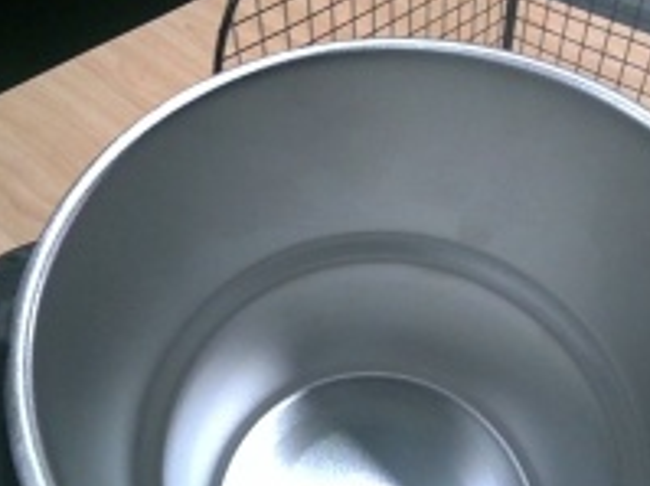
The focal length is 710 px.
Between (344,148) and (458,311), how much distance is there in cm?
3.4

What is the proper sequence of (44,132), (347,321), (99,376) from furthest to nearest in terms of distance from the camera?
1. (44,132)
2. (347,321)
3. (99,376)

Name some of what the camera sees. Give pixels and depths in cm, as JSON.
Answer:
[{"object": "cup", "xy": [419, 331], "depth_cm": 11.3}]

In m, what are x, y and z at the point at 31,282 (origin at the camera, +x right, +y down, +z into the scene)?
(-0.027, 0.004, 0.064)

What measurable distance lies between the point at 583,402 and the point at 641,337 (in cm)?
1.6

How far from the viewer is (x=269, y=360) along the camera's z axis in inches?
4.22

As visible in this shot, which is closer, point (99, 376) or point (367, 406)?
point (99, 376)

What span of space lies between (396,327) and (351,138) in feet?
0.121

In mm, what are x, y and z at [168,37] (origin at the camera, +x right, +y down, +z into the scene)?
(-117, -154, 524)

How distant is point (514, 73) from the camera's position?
80 mm

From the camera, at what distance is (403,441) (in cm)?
11.6

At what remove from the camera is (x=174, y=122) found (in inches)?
3.00

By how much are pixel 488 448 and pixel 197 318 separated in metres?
0.050

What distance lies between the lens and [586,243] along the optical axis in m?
0.087

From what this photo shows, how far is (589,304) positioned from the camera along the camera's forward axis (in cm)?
9.1

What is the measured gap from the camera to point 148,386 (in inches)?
3.43

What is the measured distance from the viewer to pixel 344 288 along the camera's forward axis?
106 mm

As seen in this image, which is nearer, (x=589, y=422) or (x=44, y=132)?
(x=589, y=422)
